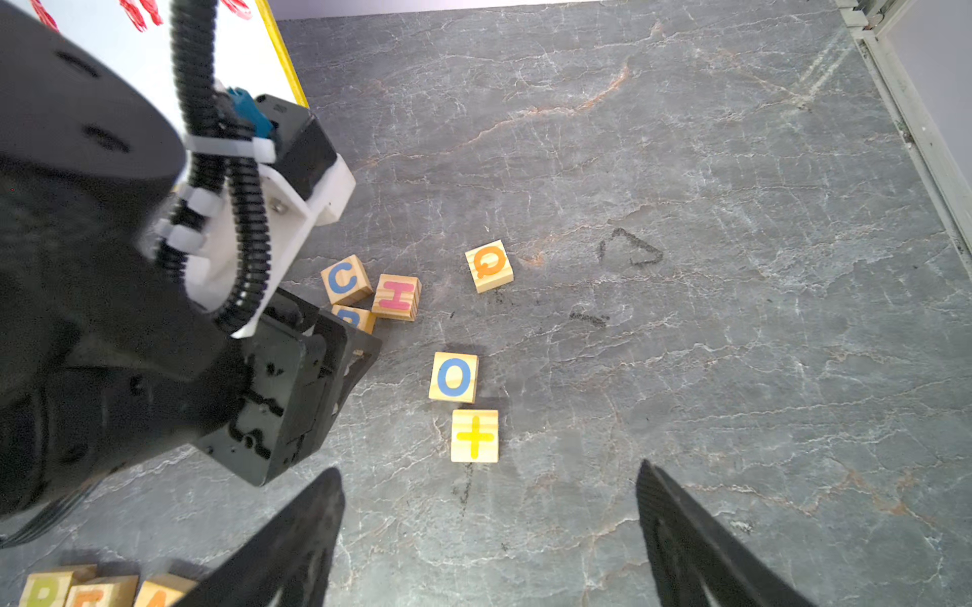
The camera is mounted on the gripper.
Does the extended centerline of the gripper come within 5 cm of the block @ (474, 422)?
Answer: nope
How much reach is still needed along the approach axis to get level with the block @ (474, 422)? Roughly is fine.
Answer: The block @ (474, 422) is 10 cm ahead.
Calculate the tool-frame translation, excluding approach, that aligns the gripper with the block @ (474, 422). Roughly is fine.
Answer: Move 1 cm to the left and 8 cm down.
